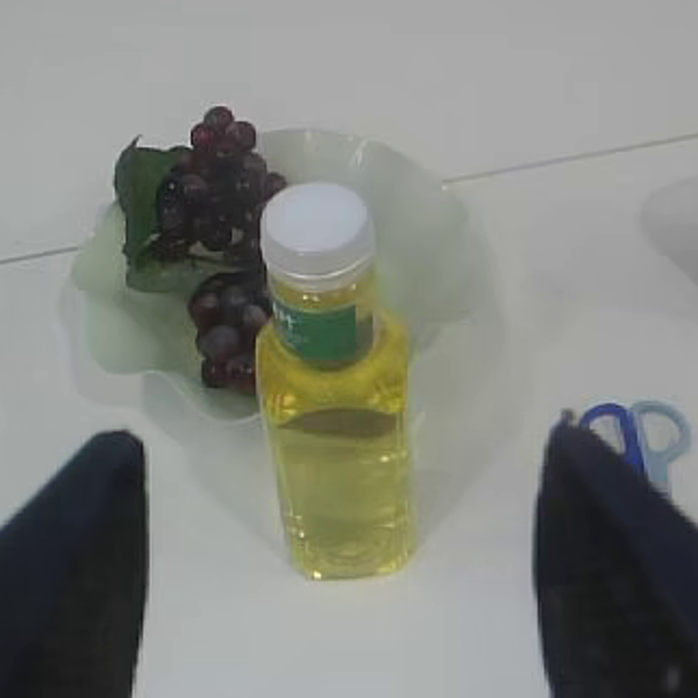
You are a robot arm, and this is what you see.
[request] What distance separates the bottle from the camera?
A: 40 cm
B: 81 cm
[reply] A
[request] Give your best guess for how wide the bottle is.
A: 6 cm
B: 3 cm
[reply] A
